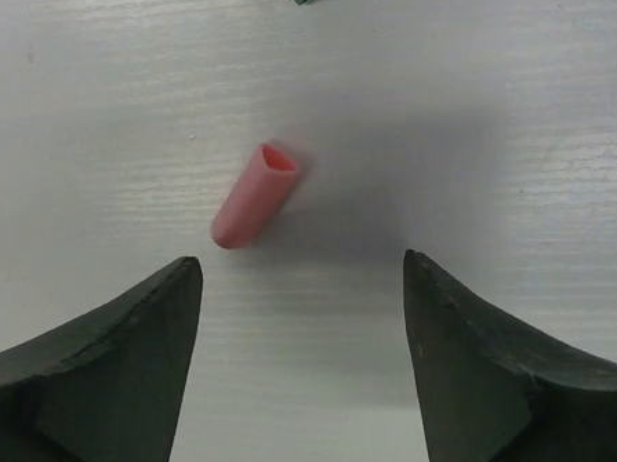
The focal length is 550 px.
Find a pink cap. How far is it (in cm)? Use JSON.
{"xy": [267, 182], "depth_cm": 14.3}
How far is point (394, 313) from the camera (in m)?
0.16
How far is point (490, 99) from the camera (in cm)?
13.3
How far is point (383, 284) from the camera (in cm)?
15.6
